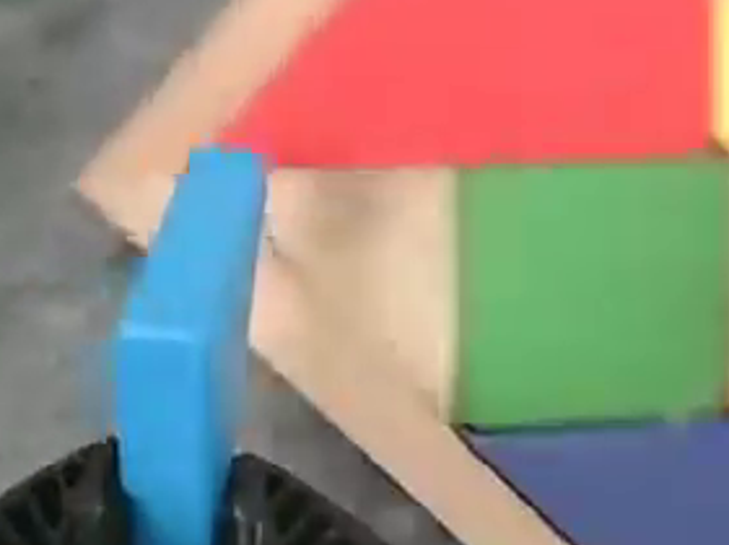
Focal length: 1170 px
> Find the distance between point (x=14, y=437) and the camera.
0.162 meters
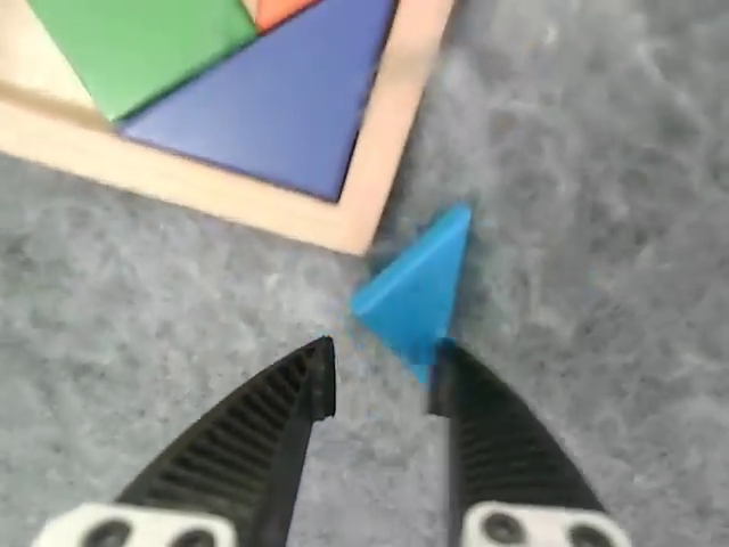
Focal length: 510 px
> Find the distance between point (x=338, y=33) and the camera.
0.102 meters
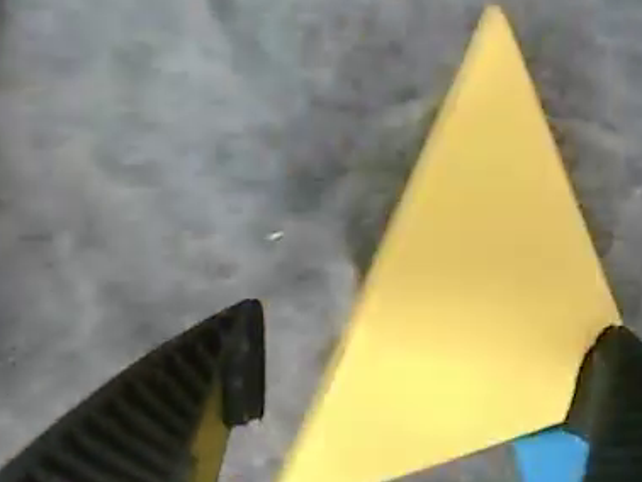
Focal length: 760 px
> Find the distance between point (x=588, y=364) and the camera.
0.117 meters
